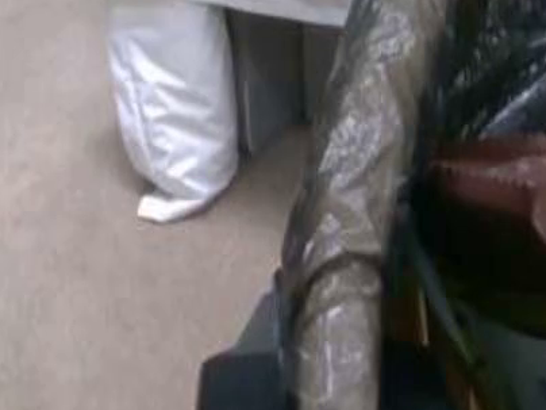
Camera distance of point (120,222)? 86.8 cm
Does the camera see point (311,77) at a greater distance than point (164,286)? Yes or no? Yes
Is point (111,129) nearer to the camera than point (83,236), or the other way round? Point (83,236)
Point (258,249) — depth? 83.3 cm
